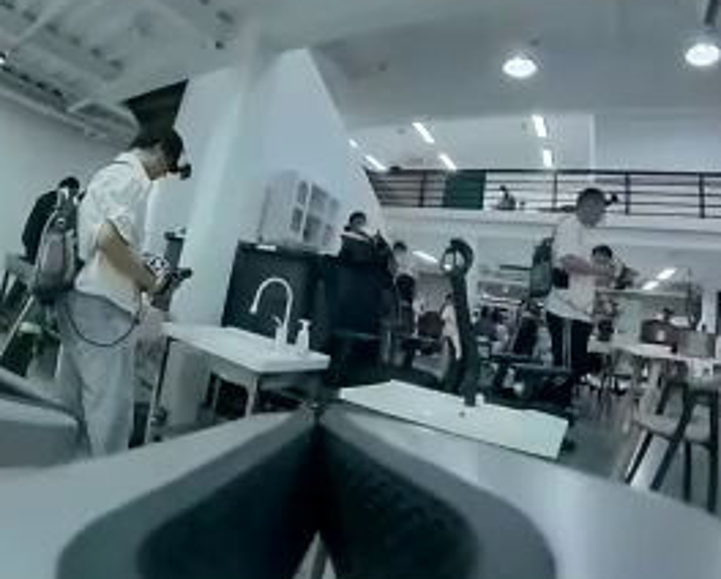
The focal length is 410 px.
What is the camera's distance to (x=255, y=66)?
233.3cm

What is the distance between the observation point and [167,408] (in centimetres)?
218.5

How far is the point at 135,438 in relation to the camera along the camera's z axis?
80.80 inches

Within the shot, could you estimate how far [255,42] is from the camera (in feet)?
7.585

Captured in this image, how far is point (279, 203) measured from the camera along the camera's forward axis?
12.411 ft

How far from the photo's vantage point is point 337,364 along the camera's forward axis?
1977mm

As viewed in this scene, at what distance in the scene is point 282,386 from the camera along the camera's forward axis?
186.8cm

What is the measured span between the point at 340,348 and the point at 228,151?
52.09 inches

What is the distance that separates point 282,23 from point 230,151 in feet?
3.064

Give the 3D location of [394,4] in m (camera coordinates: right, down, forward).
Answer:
(0.208, -1.514, 1.865)

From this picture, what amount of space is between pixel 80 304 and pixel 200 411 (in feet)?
3.606

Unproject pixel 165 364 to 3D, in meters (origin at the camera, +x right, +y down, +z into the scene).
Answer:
(-0.951, 0.394, 1.912)

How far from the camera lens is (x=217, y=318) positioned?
7.689 feet

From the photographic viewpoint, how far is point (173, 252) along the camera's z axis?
8.948 feet

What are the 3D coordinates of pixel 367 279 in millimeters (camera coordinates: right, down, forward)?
(41, -54, 2431)
